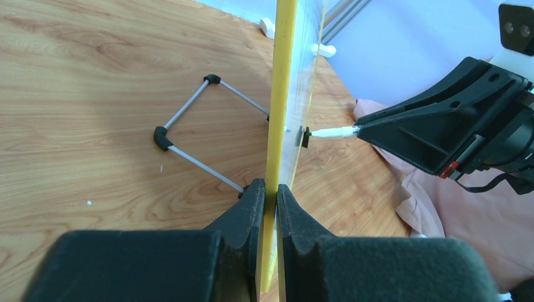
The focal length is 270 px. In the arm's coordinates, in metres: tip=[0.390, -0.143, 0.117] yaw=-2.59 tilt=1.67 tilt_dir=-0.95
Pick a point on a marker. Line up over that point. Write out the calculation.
Marker: at (347, 131)
Spot straight below the gripper: (185, 258)
Error right in the image ≈ 0.083 m
Error up in the image ≈ 0.106 m
Image right, in the arm's axes = (cos(yaw), sin(yaw)) = (cos(-2.59), sin(-2.59)) = (-0.852, -0.524)
Image up, in the arm's axes = (-sin(yaw), cos(yaw)) = (0.524, -0.852)
Move = error right × image right + error up × image up = 0.083 × (-0.852, -0.524) + 0.106 × (0.524, -0.852) = (-0.015, -0.134) m
Goal = tip + move = (0.390, -0.143) + (-0.015, -0.134) = (0.375, -0.277) m
Length of the move = √((-0.015)² + (-0.134)²) = 0.135 m
Lined up to begin with (within 0.02 m)? 0.135 ≥ 0.02, so no
